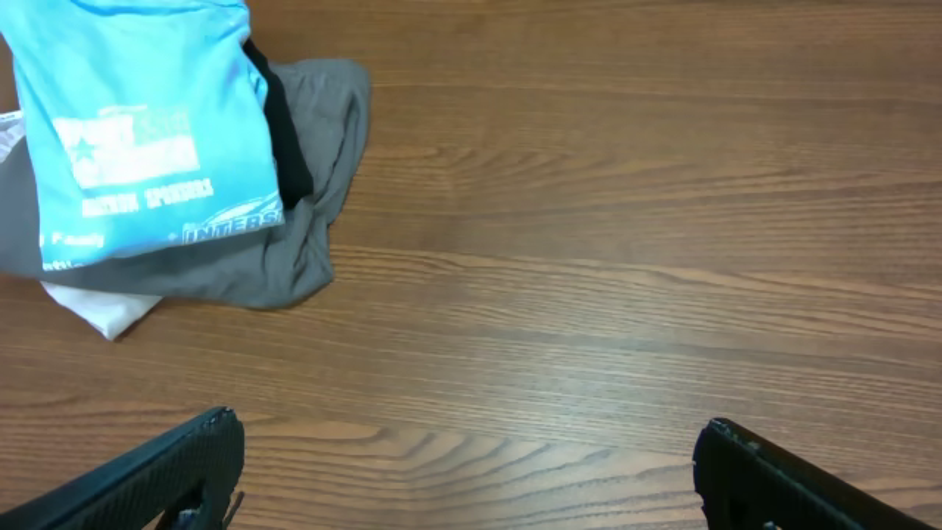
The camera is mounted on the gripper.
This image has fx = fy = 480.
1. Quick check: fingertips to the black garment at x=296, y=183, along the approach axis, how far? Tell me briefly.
Something like 33.3 centimeters.
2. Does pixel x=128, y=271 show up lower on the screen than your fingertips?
No.
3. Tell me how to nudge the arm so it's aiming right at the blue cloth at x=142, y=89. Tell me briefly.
24.6 centimeters left and 3.6 centimeters up, roughly.
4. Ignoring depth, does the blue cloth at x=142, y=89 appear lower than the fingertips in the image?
No.
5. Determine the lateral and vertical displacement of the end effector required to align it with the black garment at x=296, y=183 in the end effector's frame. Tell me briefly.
Move the gripper 15.3 centimeters left and 4.5 centimeters down.
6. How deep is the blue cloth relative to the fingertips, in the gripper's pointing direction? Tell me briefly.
30.2 centimeters forward.
